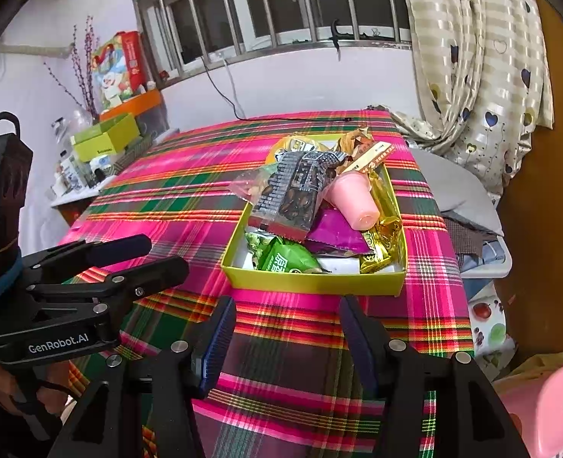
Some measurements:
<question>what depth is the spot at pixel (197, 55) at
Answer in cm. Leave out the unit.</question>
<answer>72.8</answer>
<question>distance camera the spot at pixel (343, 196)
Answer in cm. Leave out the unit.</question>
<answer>19.5</answer>
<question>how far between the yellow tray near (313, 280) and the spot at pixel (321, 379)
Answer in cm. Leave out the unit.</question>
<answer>7.5</answer>
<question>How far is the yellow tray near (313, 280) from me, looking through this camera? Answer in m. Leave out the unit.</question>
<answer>0.174</answer>
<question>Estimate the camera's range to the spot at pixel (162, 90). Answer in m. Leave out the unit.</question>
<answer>0.818</answer>
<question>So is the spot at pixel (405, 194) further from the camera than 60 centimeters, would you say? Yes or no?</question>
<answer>No.</answer>
